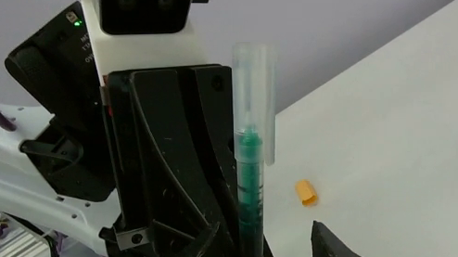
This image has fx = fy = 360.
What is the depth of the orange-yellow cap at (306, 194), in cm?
53.4
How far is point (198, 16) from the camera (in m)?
0.618
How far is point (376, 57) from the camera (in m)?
0.691
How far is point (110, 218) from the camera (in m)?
0.396
